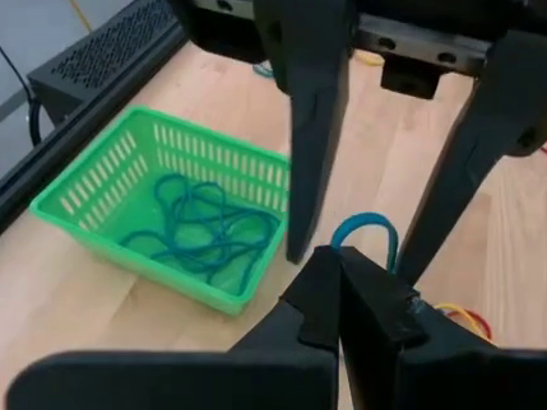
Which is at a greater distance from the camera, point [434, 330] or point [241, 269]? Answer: Point [241, 269]
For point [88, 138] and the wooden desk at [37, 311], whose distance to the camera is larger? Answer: Point [88, 138]
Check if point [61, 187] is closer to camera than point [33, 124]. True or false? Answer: True
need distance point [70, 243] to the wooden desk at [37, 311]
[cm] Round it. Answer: 5 centimetres
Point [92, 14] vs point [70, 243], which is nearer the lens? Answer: Point [70, 243]
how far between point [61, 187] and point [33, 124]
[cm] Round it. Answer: 108 centimetres
